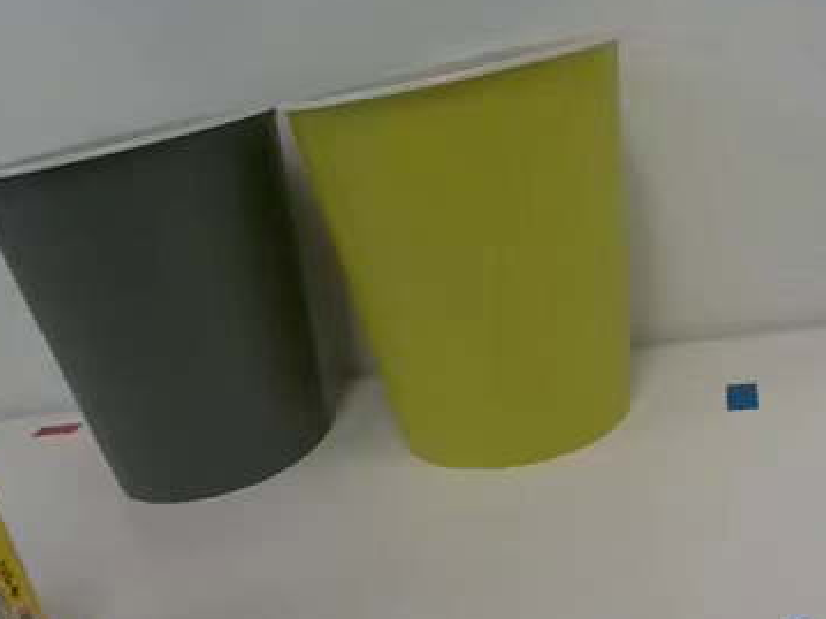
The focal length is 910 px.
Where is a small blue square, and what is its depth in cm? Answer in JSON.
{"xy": [735, 396], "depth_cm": 58.4}
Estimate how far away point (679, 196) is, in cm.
64.2
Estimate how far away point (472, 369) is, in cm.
53.3
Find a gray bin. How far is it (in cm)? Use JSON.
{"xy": [176, 297], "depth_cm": 53.9}
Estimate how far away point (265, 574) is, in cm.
49.8
